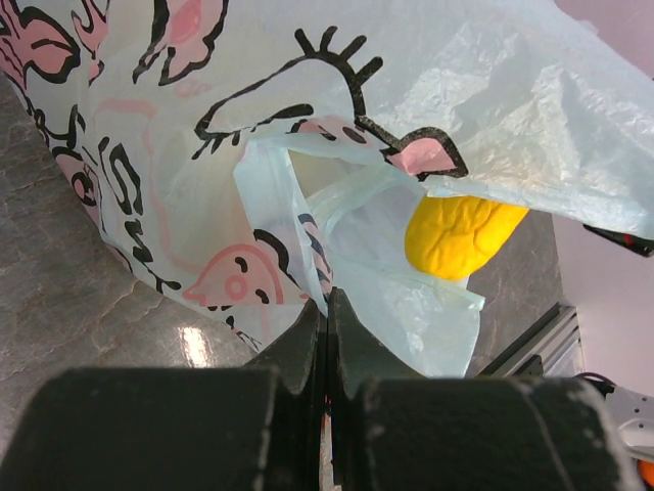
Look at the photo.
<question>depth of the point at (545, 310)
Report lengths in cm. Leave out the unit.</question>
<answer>76.4</answer>
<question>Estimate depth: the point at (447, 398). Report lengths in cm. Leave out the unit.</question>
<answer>3.2</answer>
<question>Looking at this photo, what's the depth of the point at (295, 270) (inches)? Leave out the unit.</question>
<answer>5.2</answer>
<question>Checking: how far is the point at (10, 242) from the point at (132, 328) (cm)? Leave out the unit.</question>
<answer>9.5</answer>
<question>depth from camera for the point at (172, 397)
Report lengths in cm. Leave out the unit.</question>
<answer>3.2</answer>
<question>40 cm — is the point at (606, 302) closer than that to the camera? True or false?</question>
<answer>False.</answer>
